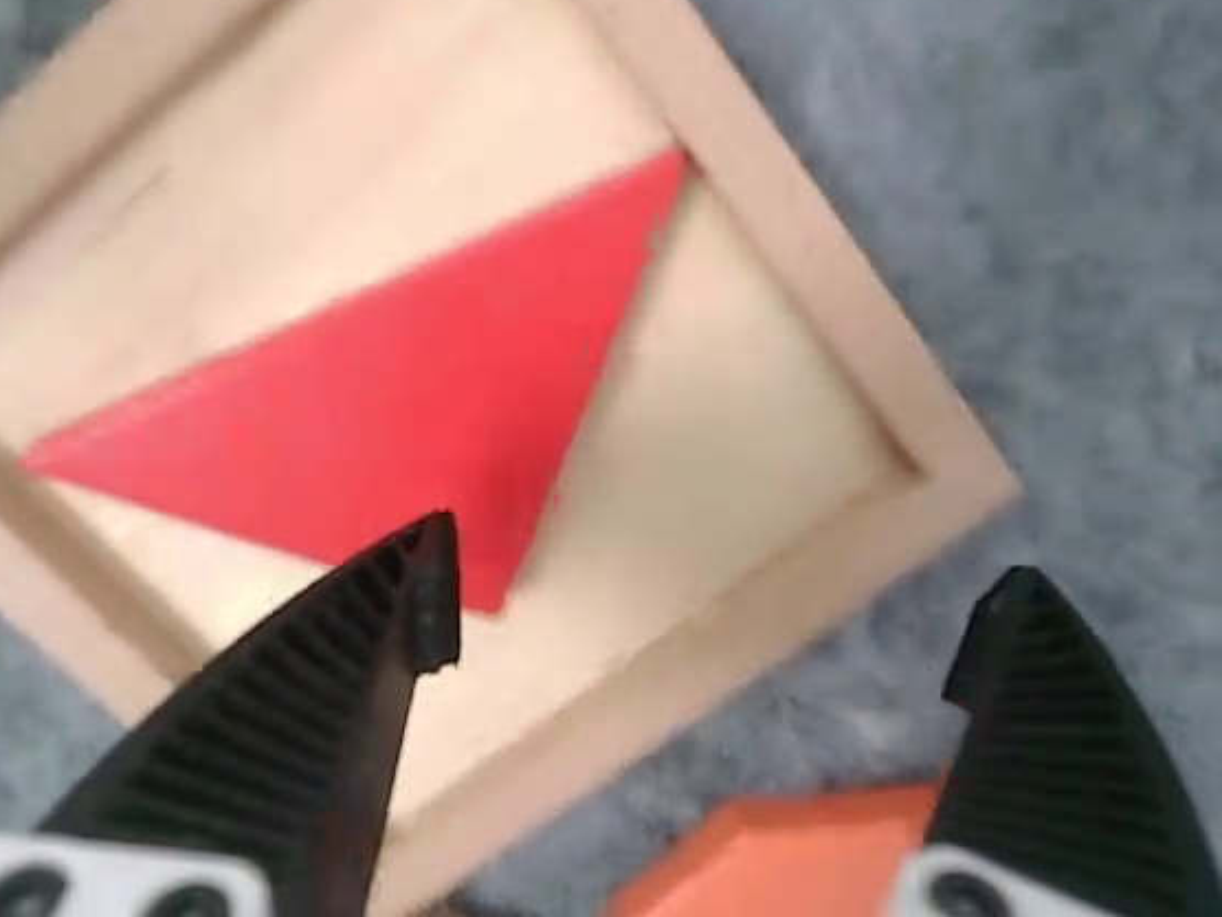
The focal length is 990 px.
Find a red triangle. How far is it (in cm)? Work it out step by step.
Position in the image: (434, 390)
Edges: (348, 296), (490, 611)
Size in the image = √((490 - 348)² + (611 - 296)²) = 346 px
Actual size ≈ 5.1 cm
Distance = focal length × actual size / size in the image = 990 × 5.1 / 346 = 14.6 cm
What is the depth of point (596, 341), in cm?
13.6
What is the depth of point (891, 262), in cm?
13.9
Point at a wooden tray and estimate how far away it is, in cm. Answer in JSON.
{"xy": [374, 58], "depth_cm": 12.8}
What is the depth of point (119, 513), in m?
0.146
